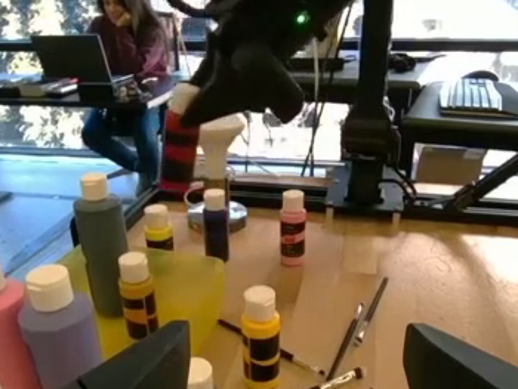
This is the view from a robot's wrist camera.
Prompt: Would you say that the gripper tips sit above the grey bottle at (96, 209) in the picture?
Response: No

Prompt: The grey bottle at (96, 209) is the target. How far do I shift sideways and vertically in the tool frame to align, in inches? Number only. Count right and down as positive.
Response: [-6.7, 2.5]

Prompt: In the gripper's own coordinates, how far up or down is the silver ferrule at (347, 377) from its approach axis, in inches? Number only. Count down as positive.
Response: 8.2

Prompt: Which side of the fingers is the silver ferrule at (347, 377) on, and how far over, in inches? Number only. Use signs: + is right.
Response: 3.1

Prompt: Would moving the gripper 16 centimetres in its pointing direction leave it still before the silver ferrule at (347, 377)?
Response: Yes

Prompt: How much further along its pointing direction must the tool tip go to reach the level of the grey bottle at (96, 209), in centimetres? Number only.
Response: 38.1

